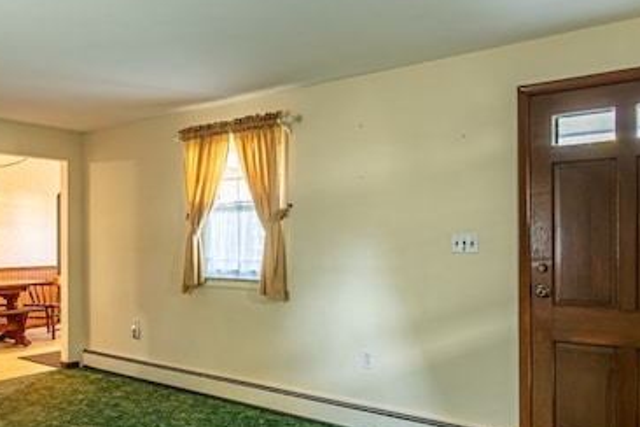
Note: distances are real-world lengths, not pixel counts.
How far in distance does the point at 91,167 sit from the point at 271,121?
2.48 metres

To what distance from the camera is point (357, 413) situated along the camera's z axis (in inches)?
146

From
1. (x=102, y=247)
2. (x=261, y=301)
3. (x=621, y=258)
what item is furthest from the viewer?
(x=102, y=247)

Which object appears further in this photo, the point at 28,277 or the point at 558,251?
the point at 28,277

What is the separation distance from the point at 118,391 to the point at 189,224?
1539mm

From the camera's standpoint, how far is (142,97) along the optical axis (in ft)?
14.4

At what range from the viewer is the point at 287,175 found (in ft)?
13.7

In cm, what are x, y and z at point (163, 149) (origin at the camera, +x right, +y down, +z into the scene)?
(-141, -57, 504)

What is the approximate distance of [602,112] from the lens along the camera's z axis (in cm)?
298

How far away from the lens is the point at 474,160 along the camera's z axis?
3.36 meters

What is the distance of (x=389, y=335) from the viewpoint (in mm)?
3638

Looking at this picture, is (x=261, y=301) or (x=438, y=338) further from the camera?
(x=261, y=301)

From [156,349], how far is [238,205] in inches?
63.6

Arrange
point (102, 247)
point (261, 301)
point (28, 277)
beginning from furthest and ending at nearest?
point (28, 277)
point (102, 247)
point (261, 301)

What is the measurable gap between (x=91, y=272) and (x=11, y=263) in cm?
319

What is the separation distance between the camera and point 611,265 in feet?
9.58

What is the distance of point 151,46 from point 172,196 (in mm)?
1946

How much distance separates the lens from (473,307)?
10.9 ft

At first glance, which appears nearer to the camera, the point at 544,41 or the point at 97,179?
the point at 544,41

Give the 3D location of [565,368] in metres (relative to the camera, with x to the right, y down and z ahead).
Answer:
(1.33, 0.84, 3.02)

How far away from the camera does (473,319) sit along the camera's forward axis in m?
3.32

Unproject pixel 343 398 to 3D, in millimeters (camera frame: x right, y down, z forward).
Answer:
(161, 1278, 3820)

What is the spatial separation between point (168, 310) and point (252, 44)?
2.69 m
